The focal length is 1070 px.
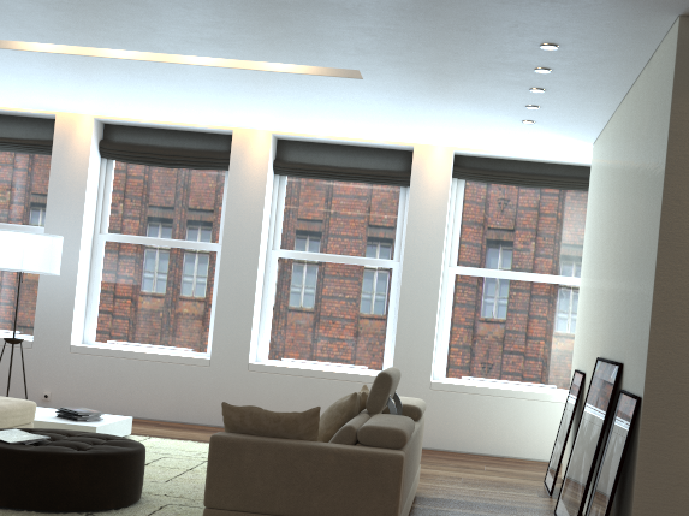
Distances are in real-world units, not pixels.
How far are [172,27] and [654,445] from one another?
3.99 meters

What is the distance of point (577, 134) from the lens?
359 inches

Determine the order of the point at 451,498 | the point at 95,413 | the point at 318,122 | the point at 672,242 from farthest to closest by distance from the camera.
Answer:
the point at 318,122 > the point at 95,413 > the point at 451,498 > the point at 672,242

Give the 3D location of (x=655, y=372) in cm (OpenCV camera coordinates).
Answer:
(162, 59, 544)

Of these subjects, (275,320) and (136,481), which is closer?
(136,481)

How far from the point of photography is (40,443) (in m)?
6.24

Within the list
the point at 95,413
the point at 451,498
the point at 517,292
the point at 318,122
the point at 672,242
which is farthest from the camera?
the point at 517,292

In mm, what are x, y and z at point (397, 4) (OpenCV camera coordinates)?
(295, -1397, 5940)

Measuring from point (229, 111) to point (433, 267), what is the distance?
2517 millimetres

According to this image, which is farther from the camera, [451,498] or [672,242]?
[451,498]

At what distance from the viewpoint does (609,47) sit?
6.31m

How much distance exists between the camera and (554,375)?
10.7 meters

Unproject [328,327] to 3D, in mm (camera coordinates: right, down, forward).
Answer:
(-159, 723, 11037)

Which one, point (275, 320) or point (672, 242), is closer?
point (672, 242)

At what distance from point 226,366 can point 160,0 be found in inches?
201

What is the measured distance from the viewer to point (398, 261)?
11.0 m

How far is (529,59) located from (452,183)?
13.8ft

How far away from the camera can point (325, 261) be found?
11084 millimetres

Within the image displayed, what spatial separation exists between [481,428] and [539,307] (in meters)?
1.39

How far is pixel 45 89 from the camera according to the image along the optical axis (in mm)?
9792

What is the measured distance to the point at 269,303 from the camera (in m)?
11.1

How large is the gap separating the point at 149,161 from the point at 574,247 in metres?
4.48

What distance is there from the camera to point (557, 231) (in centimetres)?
1085
